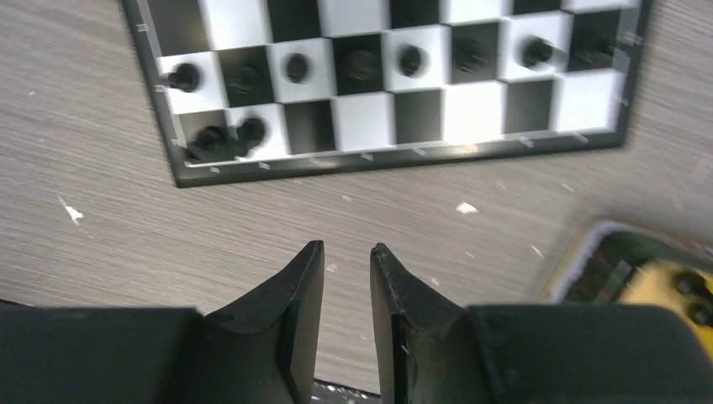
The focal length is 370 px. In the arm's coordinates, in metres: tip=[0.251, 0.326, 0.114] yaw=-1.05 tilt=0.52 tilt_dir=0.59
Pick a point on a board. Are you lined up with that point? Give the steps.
Board: pixel (303, 87)
Where the gripper would land: (352, 180)
Error right in the image ≈ -0.027 m
Error up in the image ≈ 0.059 m
Image right, in the arm's axes = (cos(yaw), sin(yaw)) = (cos(-1.05), sin(-1.05)) = (0.498, -0.867)
Image up, in the arm's axes = (-sin(yaw), cos(yaw)) = (0.867, 0.498)
Move = error right × image right + error up × image up = -0.027 × (0.498, -0.867) + 0.059 × (0.867, 0.498) = (0.038, 0.053) m
New position = tip + move = (0.251, 0.326) + (0.038, 0.053) = (0.289, 0.379) m
Length of the move = √(0.038² + 0.053²) = 0.065 m
Lined up (within 0.02 m)? 0.065 ≥ 0.02, so no
